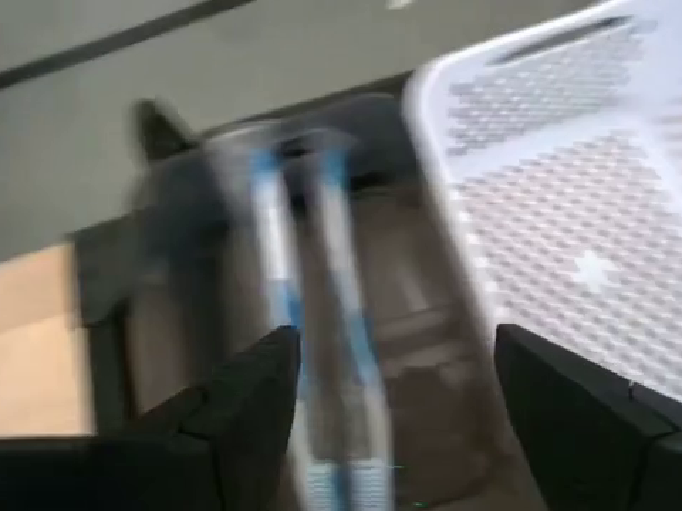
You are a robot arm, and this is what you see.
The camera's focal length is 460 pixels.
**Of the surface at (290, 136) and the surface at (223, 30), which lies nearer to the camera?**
the surface at (290, 136)

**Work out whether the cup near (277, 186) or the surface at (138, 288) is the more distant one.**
the surface at (138, 288)

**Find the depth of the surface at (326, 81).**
around 1.29 meters

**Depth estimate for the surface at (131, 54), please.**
around 1.46 meters

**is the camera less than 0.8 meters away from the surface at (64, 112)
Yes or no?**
no

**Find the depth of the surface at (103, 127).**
around 1.39 meters

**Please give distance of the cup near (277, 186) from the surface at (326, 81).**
around 1.18 meters

